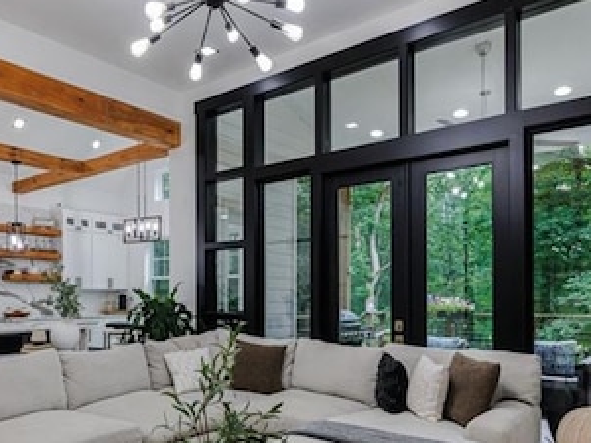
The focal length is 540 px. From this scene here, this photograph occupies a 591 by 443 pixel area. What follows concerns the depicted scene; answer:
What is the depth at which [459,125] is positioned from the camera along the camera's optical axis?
4452 mm

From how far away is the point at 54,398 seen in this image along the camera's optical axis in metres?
3.34

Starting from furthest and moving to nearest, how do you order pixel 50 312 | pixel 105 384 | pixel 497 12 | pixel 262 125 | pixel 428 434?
1. pixel 50 312
2. pixel 262 125
3. pixel 497 12
4. pixel 105 384
5. pixel 428 434

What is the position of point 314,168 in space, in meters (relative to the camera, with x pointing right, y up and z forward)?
(0.13, 0.45, 5.15)

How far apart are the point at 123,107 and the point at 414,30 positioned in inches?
107

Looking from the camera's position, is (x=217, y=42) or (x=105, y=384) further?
(x=217, y=42)

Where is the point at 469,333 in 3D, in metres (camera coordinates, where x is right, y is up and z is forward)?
(1.28, -0.88, 4.30)

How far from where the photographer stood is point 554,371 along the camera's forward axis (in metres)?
4.04

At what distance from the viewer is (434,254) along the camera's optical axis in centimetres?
454

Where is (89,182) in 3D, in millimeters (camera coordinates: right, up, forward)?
(-3784, 710, 9586)

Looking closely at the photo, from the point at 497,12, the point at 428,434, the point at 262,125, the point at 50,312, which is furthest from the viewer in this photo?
the point at 50,312

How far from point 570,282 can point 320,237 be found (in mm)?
1953

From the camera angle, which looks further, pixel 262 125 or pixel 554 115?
pixel 262 125

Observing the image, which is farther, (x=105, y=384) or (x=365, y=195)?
(x=365, y=195)

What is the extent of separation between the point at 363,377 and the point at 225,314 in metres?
2.11

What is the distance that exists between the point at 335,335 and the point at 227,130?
2.52m

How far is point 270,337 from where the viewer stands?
17.4 ft

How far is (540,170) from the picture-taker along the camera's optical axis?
167 inches

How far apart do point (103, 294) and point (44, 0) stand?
632 centimetres

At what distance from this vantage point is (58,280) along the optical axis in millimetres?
8495

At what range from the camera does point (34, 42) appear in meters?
4.57

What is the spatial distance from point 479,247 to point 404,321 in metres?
0.80

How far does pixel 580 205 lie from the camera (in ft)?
13.4
